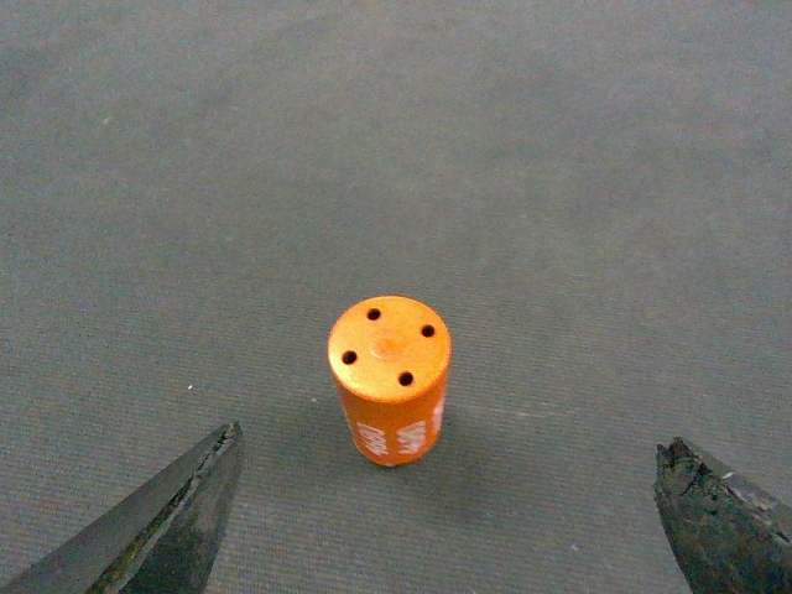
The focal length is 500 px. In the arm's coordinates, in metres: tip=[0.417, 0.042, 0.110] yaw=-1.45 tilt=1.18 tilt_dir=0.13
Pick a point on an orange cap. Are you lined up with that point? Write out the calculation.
Orange cap: at (390, 378)
Where the gripper would land, going straight down: (428, 556)
Error right in the picture ≈ -0.015 m
Error up in the picture ≈ 0.042 m
Picture right, in the arm's axes = (cos(yaw), sin(yaw)) = (cos(-1.45), sin(-1.45)) = (0.121, -0.993)
Picture up, in the arm's axes = (-sin(yaw), cos(yaw)) = (0.993, 0.121)
Move = error right · picture right + error up · picture up = -0.015 · (0.121, -0.993) + 0.042 · (0.993, 0.121) = (0.040, 0.020) m
New position = tip + move = (0.417, 0.042) + (0.040, 0.020) = (0.457, 0.062) m
Distance to move = √(0.040² + 0.020²) = 0.045 m
Lined up (within 0.02 m)? 0.045 ≥ 0.02, so no
